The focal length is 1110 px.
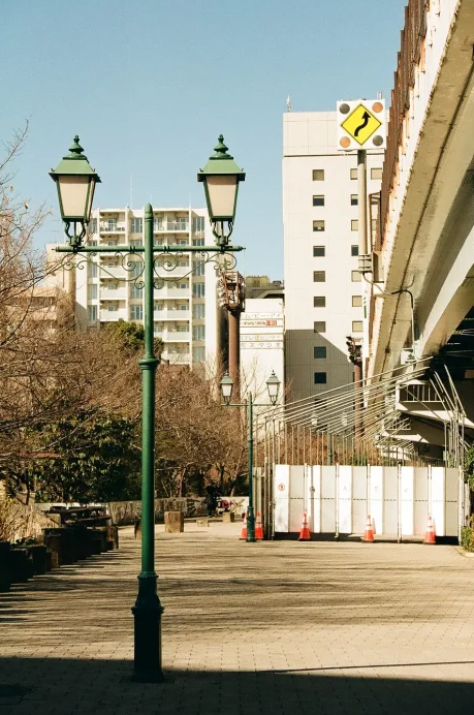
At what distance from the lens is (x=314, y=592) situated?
55.9ft

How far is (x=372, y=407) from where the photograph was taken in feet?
102

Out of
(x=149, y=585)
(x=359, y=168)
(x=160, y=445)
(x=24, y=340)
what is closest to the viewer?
(x=149, y=585)

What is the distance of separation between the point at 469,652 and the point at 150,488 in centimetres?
369

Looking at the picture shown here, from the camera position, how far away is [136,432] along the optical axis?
4160 centimetres

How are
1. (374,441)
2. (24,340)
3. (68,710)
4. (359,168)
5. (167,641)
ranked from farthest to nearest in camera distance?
(374,441)
(359,168)
(24,340)
(167,641)
(68,710)

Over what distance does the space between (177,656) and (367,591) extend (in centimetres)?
716

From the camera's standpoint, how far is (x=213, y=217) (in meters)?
10.8

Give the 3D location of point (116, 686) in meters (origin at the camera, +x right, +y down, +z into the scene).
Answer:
(-0.98, 2.66, 9.04)

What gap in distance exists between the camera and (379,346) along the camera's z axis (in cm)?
2976

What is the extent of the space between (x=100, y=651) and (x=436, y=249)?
886cm

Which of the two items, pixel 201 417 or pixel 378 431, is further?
pixel 201 417

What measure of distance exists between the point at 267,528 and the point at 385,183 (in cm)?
1298

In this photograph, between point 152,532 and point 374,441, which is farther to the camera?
point 374,441

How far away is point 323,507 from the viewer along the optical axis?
30023 millimetres

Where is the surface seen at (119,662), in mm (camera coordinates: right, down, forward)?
(-1075, 2784, 10197)

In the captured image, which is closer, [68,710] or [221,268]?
[68,710]

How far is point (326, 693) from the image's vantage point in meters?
8.89

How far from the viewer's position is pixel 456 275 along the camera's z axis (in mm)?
15416

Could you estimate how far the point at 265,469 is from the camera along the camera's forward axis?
2999 cm

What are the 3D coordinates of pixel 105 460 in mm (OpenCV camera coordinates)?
(-4644, 3637, 39422)

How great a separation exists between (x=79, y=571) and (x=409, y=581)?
19.1 feet

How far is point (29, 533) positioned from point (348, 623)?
40.1 feet
